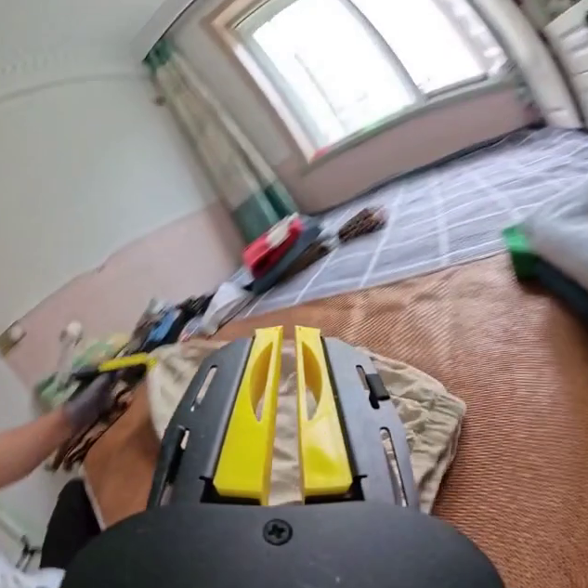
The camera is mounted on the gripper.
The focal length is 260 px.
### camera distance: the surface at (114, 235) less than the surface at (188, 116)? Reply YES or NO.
YES.

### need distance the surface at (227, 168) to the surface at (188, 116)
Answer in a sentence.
The direct distance between the surface at (227, 168) and the surface at (188, 116) works out to 0.74 meters.

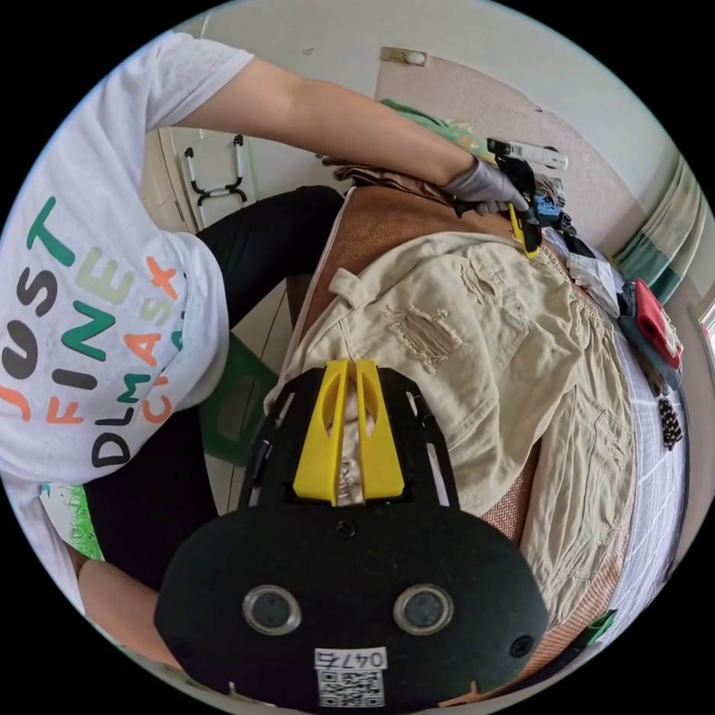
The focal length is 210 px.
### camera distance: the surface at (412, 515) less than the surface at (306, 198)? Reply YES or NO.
YES.

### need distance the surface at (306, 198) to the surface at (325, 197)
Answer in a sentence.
The direct distance between the surface at (306, 198) and the surface at (325, 197) works out to 0.06 meters.

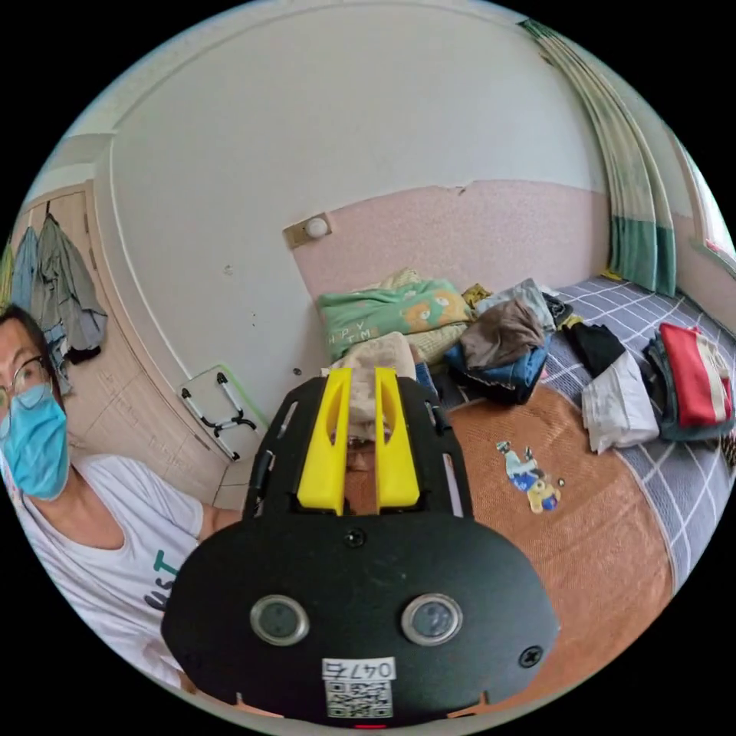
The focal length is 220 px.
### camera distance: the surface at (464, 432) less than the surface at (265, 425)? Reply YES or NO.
YES.

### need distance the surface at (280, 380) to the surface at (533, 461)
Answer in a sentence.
The direct distance between the surface at (280, 380) and the surface at (533, 461) works out to 1.24 meters.

